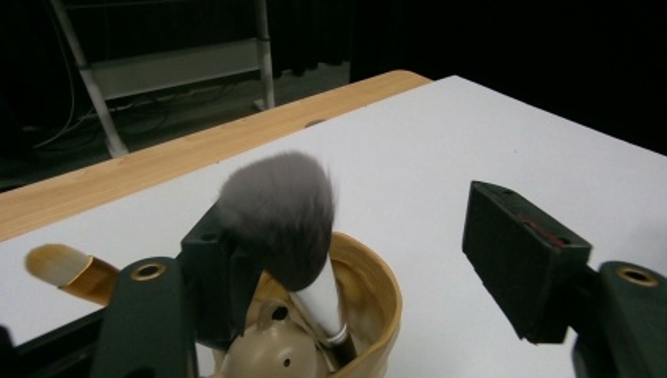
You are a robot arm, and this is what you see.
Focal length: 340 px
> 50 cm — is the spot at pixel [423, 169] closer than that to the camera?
yes
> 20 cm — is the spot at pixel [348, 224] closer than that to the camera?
no
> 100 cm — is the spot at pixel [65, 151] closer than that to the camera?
no
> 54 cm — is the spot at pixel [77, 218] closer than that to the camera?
yes
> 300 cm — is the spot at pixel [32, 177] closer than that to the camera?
yes
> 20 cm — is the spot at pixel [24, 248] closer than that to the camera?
no
